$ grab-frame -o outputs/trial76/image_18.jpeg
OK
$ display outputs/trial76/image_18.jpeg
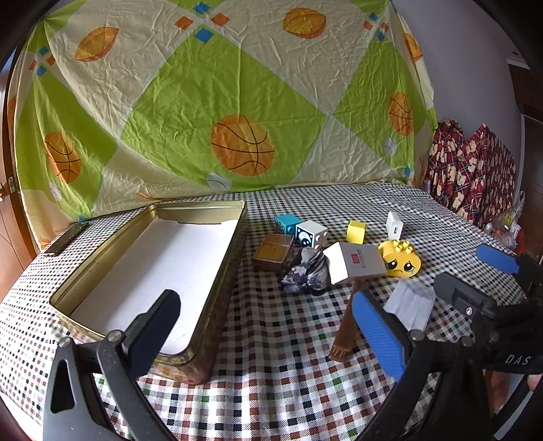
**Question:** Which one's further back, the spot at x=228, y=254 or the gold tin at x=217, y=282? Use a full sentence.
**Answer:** Looking at the spot at x=228, y=254 and the gold tin at x=217, y=282, the one further back is the spot at x=228, y=254.

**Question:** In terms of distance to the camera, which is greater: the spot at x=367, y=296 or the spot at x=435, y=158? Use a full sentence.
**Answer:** Looking at the spot at x=367, y=296 and the spot at x=435, y=158, the one further back is the spot at x=435, y=158.

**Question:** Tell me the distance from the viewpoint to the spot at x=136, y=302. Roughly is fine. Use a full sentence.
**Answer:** Seen from the camera, the spot at x=136, y=302 lies at a depth of 20 cm.

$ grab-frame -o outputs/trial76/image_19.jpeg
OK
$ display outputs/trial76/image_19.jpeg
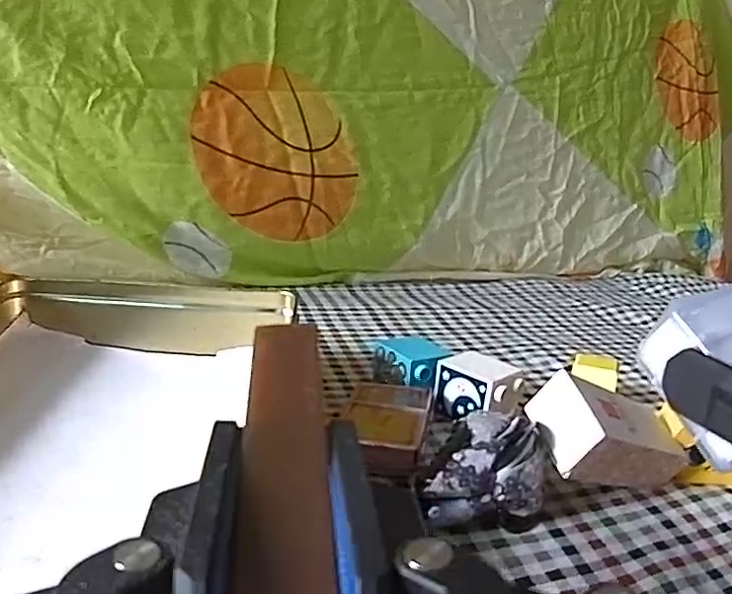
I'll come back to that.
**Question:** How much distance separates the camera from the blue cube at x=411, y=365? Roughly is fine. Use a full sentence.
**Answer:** From the look of it, the blue cube at x=411, y=365 is 33 cm from the camera.

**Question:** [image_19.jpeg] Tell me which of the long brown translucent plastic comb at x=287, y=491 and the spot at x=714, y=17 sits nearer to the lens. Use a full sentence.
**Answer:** Of the long brown translucent plastic comb at x=287, y=491 and the spot at x=714, y=17, nearest the camera position is the long brown translucent plastic comb at x=287, y=491.

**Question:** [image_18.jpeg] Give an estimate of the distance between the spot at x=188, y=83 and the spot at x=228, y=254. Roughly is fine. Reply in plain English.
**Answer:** Straight-line distance, the spot at x=188, y=83 to the spot at x=228, y=254: 42 cm.

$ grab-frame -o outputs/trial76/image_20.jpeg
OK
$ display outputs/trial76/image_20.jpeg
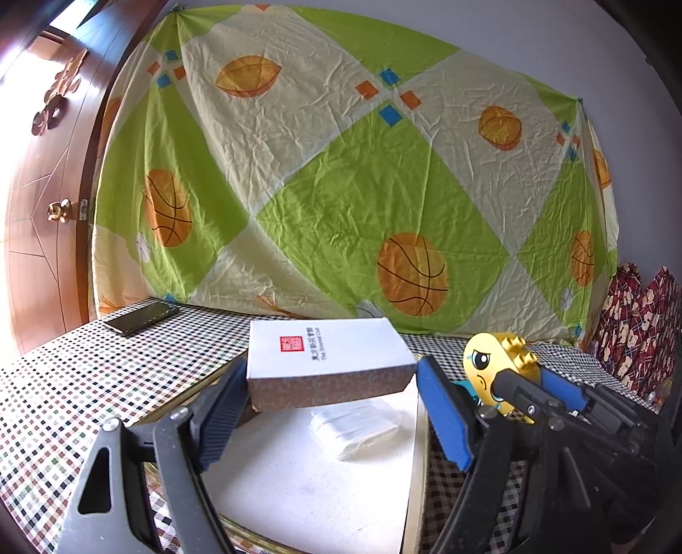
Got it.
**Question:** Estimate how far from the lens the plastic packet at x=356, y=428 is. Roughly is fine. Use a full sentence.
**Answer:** The plastic packet at x=356, y=428 is at a depth of 22 cm.

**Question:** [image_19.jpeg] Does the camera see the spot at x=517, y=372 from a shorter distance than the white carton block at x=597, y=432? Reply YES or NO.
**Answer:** NO

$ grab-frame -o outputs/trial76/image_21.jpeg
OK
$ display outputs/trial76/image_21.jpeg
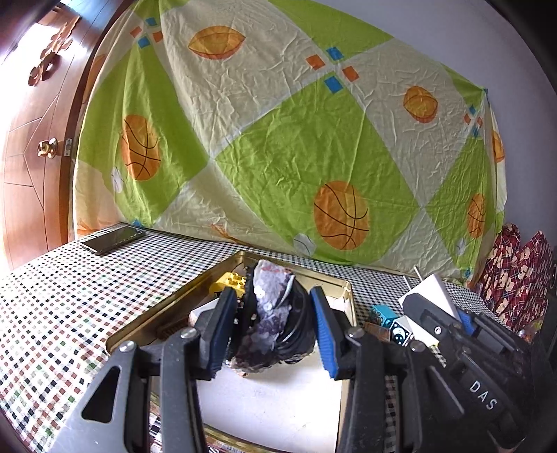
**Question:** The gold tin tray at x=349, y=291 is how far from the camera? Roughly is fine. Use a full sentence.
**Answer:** In camera coordinates, the gold tin tray at x=349, y=291 has a depth of 30 cm.

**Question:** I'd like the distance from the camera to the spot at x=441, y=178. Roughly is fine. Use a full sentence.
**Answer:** Relative to the camera, the spot at x=441, y=178 sits at a depth of 46 cm.

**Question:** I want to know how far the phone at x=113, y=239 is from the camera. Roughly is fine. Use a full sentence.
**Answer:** Along the camera's viewing axis, the phone at x=113, y=239 is 37 cm out.

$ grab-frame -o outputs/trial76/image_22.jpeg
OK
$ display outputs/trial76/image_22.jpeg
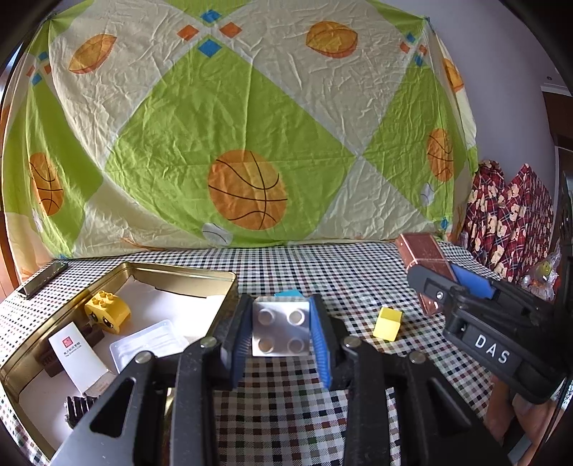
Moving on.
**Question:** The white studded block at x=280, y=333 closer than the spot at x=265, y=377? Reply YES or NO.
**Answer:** YES

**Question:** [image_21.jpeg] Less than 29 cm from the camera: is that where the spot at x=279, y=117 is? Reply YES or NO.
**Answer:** NO

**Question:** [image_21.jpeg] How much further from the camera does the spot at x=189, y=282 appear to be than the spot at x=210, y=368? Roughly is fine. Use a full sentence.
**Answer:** Relative to the camera, the spot at x=189, y=282 is deeper than the spot at x=210, y=368 by 17 cm.

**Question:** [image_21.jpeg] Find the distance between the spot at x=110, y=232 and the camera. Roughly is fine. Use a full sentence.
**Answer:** The spot at x=110, y=232 lies at roughly 40 cm from the camera.

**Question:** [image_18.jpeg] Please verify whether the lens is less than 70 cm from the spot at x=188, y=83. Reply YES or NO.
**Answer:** YES

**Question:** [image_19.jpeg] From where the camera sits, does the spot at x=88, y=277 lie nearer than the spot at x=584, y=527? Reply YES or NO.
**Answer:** NO

